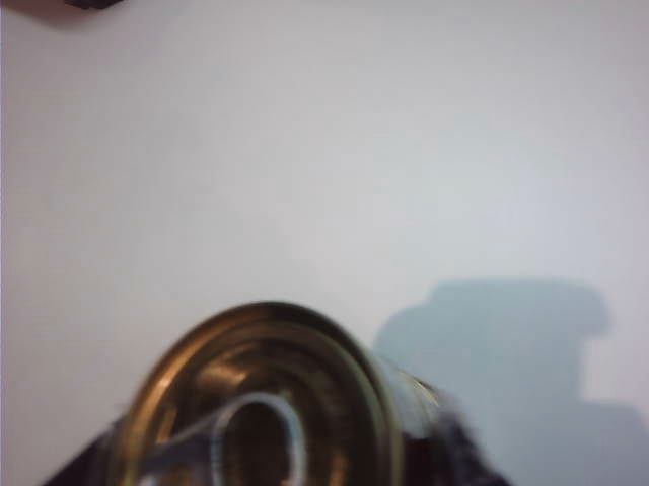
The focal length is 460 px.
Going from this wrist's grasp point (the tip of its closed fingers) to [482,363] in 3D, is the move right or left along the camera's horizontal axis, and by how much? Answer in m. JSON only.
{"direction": "right", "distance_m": 0.086}

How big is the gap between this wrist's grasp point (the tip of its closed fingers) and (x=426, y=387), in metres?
0.159

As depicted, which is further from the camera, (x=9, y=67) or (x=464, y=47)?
(x=9, y=67)

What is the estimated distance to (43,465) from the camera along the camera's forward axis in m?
0.302

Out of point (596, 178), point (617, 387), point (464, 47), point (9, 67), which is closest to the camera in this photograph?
point (617, 387)

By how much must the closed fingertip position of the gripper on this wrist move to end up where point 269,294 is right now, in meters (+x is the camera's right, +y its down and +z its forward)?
(-0.030, -0.004, 0.194)

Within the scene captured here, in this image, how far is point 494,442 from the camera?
220 millimetres

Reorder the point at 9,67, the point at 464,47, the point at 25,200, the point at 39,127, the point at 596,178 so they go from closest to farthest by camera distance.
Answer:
the point at 596,178 → the point at 464,47 → the point at 25,200 → the point at 39,127 → the point at 9,67

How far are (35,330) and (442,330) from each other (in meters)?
0.298

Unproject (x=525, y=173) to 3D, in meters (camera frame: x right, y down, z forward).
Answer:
(0.110, -0.038, 0.261)

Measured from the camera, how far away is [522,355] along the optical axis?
0.749ft

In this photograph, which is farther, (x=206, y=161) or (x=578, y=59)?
(x=206, y=161)

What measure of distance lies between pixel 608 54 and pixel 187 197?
288 millimetres

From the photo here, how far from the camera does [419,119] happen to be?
0.297m

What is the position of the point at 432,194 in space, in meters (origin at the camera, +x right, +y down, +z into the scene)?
(0.061, -0.028, 0.276)

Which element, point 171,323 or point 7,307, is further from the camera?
point 7,307

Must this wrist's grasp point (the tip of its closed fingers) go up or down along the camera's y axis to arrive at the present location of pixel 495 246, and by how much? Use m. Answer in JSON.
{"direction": "up", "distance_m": 0.034}

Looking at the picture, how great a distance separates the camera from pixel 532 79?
280 mm

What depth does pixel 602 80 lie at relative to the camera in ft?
0.867

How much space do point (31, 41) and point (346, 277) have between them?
47.0 centimetres

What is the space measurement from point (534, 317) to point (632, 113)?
0.126 metres

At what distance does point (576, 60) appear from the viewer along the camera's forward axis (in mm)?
274

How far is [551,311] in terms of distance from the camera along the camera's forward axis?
0.759ft

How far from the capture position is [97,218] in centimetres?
36.6

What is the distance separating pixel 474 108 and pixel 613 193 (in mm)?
93

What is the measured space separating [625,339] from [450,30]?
220mm

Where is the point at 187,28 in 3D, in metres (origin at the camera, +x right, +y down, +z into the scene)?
(-0.128, -0.190, 0.414)
